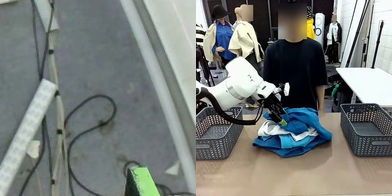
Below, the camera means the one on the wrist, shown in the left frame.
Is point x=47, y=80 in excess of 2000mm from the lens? no
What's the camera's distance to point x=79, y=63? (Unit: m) Roughly 1.31m from the viewpoint.
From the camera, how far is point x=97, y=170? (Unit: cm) Estimated at 126cm.
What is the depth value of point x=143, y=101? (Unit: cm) Depth: 139cm.
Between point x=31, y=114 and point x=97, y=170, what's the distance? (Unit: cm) 32cm or so.
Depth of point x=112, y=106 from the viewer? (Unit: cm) It's roughly 133cm from the lens.
